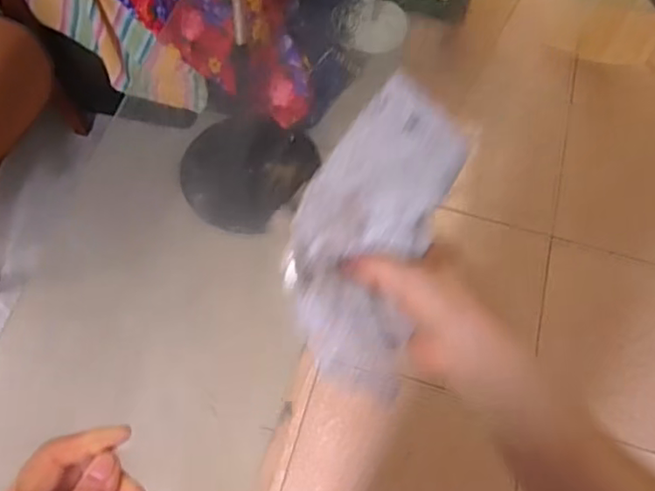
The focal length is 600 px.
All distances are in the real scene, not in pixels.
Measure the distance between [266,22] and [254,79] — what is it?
14.4 cm

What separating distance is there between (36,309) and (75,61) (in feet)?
1.978

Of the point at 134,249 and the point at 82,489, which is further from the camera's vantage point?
the point at 134,249

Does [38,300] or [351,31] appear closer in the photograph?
[38,300]

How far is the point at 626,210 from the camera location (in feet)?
5.474

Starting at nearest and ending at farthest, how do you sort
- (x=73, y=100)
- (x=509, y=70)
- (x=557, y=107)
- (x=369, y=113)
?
(x=369, y=113) < (x=73, y=100) < (x=557, y=107) < (x=509, y=70)

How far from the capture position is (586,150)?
1.686 m

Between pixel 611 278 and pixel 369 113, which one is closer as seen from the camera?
pixel 369 113

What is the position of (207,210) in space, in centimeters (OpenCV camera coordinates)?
(-32.2, -9.3, 162.0)

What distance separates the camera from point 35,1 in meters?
1.331

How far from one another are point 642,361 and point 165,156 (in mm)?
1288

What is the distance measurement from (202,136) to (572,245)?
1004 mm

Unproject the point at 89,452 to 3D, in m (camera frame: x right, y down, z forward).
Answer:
(-0.145, 0.126, 0.367)

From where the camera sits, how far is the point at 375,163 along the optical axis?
41.8cm

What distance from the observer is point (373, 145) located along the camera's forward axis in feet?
1.376

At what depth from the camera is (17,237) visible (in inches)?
56.50

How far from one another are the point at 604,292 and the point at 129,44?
130.5 cm

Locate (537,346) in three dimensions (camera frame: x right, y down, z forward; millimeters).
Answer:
(537, 258, 1537)

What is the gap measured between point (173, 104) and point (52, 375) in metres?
0.732

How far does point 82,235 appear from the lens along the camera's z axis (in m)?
1.518

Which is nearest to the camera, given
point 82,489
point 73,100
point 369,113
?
point 82,489

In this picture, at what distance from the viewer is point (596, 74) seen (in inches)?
75.36

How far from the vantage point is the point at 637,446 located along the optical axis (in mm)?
1381
